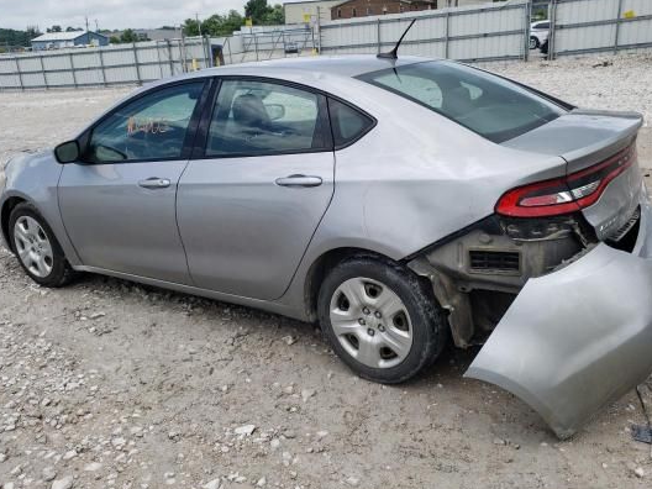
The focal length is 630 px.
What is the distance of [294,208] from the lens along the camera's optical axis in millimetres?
3202

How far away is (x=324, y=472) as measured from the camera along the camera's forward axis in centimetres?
268

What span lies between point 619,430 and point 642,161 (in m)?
5.36

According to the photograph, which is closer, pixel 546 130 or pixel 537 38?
pixel 546 130

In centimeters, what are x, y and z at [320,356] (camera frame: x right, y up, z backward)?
(-3, -64, -362)

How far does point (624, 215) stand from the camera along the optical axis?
9.50 ft

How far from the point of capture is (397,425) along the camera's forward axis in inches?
116

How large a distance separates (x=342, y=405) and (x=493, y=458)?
2.58 feet

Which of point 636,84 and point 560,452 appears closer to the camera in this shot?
point 560,452

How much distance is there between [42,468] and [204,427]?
2.36 ft

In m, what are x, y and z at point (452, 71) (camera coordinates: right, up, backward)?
(0.74, 1.01, -3.68)

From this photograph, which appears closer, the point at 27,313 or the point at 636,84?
the point at 27,313

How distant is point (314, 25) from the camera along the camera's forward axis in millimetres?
26787

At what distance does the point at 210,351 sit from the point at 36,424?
0.99 meters

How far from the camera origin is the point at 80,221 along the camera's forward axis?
4346 millimetres

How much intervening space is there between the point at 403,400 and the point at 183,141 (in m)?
1.96

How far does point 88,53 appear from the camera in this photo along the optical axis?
30.8m

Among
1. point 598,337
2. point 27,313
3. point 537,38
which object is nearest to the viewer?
point 598,337

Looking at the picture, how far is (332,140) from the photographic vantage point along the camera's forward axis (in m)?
3.15

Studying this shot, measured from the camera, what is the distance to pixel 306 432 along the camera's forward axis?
9.68 feet

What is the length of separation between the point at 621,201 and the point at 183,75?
2598mm

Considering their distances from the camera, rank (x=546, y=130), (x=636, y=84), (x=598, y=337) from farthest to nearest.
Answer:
(x=636, y=84), (x=546, y=130), (x=598, y=337)

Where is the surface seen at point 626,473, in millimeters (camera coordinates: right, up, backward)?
(1196, -911, -2482)
